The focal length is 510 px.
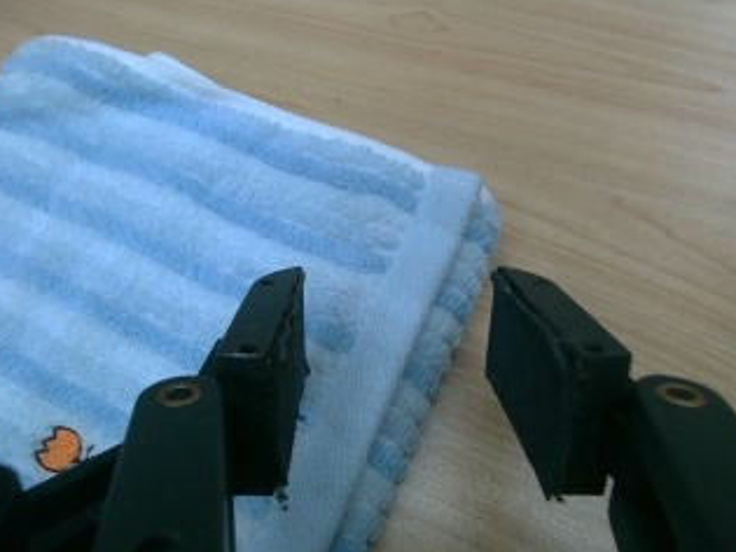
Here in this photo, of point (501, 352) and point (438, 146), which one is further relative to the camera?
point (438, 146)

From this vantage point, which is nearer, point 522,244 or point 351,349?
point 351,349

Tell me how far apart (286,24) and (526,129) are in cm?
9.4

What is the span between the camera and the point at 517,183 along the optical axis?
14.6 cm

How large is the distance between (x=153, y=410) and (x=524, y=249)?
103mm

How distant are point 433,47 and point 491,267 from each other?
88mm

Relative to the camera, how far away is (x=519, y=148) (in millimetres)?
152

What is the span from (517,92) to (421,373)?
0.10 meters

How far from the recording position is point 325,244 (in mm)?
119

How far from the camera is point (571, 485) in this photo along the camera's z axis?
2.91 inches

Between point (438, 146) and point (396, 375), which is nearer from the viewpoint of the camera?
point (396, 375)

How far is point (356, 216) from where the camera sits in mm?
120

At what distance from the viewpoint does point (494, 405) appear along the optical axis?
11.6 cm

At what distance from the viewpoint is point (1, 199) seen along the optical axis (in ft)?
0.41

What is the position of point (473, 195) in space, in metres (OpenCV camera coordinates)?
(0.024, -0.019, 0.118)

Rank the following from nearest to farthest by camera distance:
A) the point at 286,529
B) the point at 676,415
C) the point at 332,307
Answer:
the point at 676,415 → the point at 286,529 → the point at 332,307

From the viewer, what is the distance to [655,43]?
0.572 feet

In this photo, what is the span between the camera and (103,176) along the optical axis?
129mm

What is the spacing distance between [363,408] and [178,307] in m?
0.05

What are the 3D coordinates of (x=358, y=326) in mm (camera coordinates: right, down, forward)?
(-2, 11, 108)

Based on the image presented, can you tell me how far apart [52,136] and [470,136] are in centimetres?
11.8

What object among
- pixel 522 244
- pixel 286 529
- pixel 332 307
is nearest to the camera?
pixel 286 529

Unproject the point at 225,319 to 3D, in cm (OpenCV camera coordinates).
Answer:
(-3.2, 1.0, 11.2)
